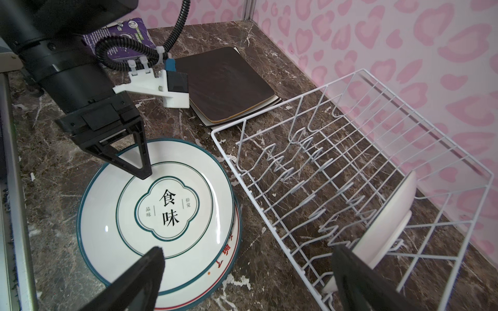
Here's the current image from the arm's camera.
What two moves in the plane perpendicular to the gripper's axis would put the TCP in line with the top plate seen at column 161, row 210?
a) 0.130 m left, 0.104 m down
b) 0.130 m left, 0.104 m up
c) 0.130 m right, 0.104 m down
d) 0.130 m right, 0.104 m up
a) 0.130 m left, 0.104 m down

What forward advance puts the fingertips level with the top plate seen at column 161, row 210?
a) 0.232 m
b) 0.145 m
b) 0.145 m

